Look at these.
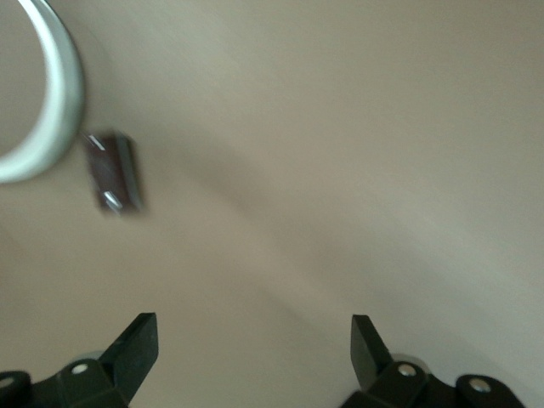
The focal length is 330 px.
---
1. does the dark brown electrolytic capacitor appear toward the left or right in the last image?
Left.
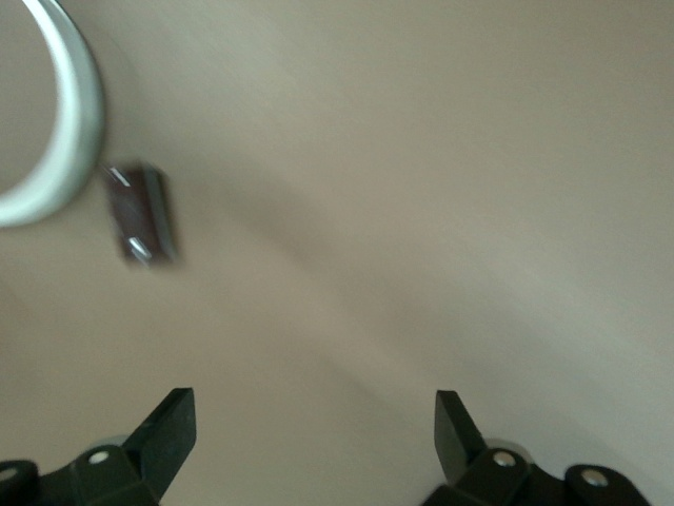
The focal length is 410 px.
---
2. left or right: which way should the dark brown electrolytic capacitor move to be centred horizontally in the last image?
Right.
